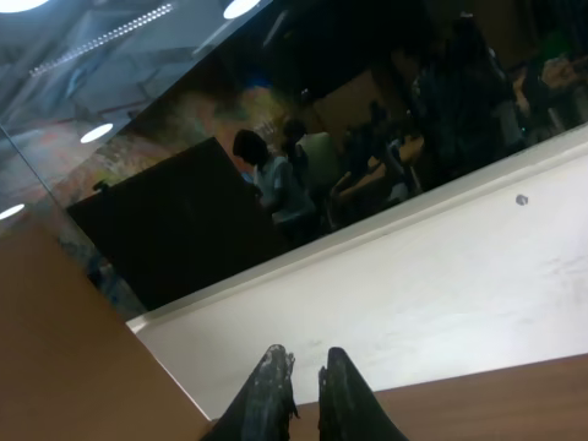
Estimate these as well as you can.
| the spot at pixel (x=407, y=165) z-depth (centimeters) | 77.0 |
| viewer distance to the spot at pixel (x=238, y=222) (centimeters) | 95.9 |
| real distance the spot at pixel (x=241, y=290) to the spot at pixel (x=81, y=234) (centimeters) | 58.7 |
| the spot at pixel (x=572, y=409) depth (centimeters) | 63.0 |
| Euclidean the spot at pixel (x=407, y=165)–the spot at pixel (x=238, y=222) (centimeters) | 41.7 |
